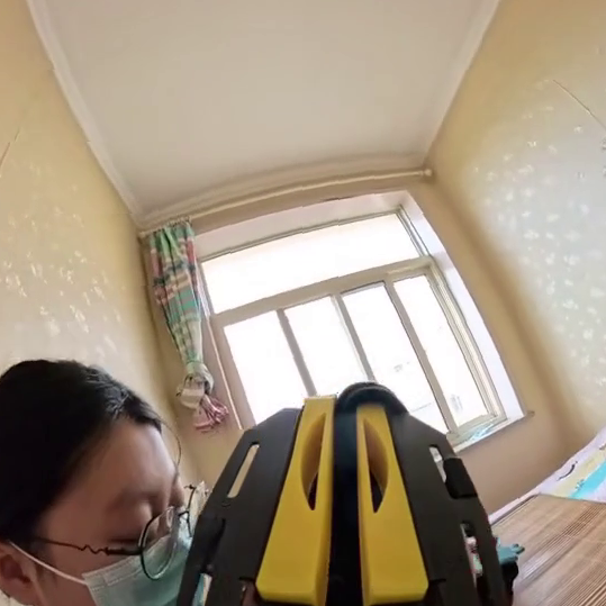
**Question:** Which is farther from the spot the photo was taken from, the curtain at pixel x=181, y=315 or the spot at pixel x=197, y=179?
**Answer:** the spot at pixel x=197, y=179

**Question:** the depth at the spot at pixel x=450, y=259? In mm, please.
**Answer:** 2410 millimeters

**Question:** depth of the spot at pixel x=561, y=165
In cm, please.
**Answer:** 149.0 centimeters

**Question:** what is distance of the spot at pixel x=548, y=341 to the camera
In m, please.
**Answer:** 1.851 meters

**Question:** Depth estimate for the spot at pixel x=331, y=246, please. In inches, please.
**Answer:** 108.3 inches

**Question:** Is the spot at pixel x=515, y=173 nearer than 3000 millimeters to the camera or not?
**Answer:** yes

